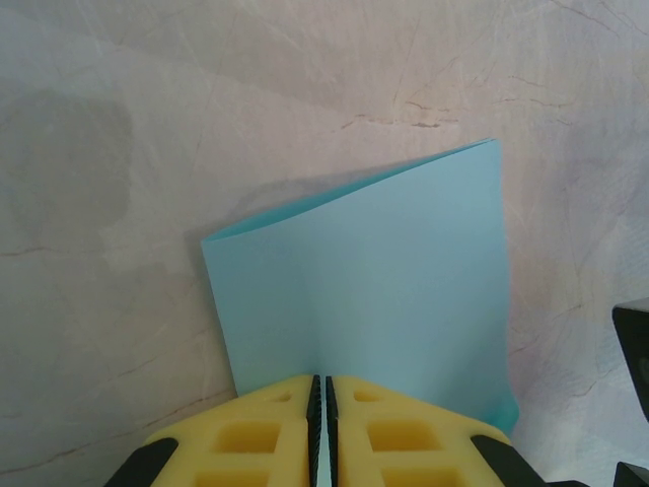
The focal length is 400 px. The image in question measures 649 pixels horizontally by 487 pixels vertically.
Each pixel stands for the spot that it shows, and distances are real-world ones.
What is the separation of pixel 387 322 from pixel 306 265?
0.099ft

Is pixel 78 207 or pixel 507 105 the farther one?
pixel 507 105

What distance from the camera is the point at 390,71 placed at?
9.2 cm

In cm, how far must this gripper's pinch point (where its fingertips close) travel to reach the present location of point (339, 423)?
2.6

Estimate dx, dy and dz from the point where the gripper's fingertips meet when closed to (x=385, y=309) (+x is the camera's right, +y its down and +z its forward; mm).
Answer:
(16, -19, 8)

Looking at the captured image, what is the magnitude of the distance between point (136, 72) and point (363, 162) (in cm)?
5.0

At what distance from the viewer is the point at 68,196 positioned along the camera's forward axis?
0.199 feet

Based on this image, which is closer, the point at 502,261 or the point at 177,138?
the point at 177,138

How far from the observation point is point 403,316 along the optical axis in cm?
10.5

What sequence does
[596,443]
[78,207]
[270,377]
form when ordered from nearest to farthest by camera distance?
[78,207] → [270,377] → [596,443]

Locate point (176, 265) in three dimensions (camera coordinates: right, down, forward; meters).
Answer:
(-0.026, 0.004, 0.072)

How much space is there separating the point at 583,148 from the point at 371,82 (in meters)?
0.110

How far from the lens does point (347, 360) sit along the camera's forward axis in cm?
9.6

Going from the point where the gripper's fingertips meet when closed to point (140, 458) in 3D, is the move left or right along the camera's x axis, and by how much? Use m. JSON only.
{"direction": "left", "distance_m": 0.027}

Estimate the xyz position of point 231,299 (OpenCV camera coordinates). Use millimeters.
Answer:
(-17, 11, 78)

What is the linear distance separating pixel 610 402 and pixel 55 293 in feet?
0.881

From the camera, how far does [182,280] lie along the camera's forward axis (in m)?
0.073

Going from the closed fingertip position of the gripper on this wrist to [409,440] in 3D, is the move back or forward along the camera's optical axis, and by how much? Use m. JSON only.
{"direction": "back", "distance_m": 0.022}

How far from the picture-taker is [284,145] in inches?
3.16

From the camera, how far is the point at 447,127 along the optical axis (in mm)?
107

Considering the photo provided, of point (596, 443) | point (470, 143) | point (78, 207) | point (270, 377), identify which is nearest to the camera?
point (78, 207)

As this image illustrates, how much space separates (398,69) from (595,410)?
21.3 cm

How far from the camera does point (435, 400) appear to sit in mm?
120

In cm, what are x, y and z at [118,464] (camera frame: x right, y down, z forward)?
(-3.6, 4.0, 7.1)

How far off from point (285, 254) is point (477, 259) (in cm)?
6.9

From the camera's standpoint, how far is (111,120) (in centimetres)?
6.2
